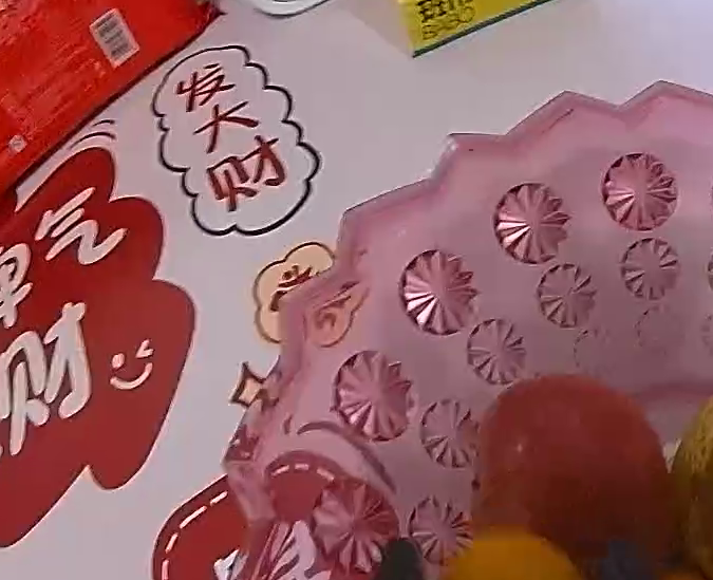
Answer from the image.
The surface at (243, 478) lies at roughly 17.4cm from the camera.
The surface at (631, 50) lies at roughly 33.9cm from the camera.
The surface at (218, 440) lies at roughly 26.8cm from the camera.
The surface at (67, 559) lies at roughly 25.8cm from the camera.
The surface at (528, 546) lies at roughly 10.1cm from the camera.
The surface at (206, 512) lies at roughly 25.0cm from the camera.
